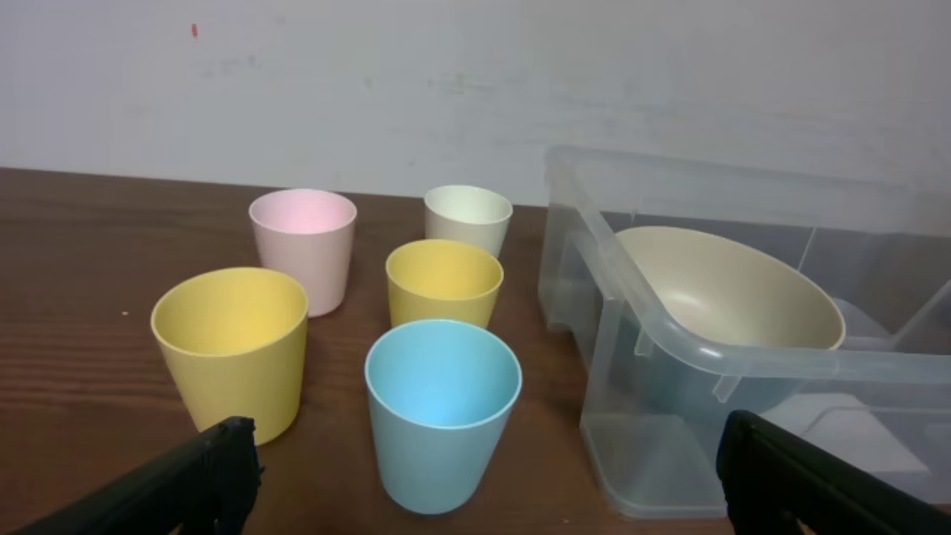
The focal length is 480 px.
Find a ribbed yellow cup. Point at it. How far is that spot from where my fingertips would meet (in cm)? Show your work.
Where the fingertips would meet: pixel (474, 439), depth ≈ 9.5 cm
Ribbed yellow cup: pixel (229, 318), depth ≈ 29.2 cm
Forward = object depth − fingertip depth = 29.2 − 9.5 = 19.7 cm
Right of the fingertips ≈ -15.1 cm
Down from the fingertips ≈ -0.3 cm
Total distance = √(forward² + right² + down²) = √(19.7² + (-15.1)² + (-0.3)²) = 24.8 cm
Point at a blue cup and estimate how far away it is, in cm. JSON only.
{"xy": [443, 370], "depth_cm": 27.6}
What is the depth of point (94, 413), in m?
0.281
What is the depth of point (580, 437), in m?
0.317
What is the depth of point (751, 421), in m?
0.086
